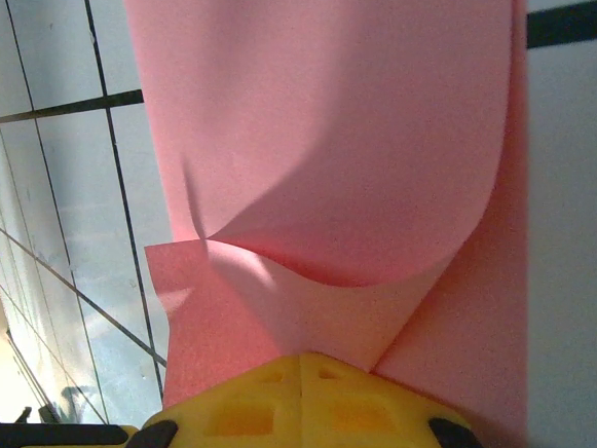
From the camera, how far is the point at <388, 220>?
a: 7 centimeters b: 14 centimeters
a
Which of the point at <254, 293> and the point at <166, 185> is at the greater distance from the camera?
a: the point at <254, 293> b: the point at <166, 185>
b
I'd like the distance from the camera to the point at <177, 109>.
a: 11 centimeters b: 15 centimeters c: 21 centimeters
a
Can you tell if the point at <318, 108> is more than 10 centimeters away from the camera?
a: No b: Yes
a
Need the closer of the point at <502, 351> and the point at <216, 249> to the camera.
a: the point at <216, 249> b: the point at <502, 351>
b
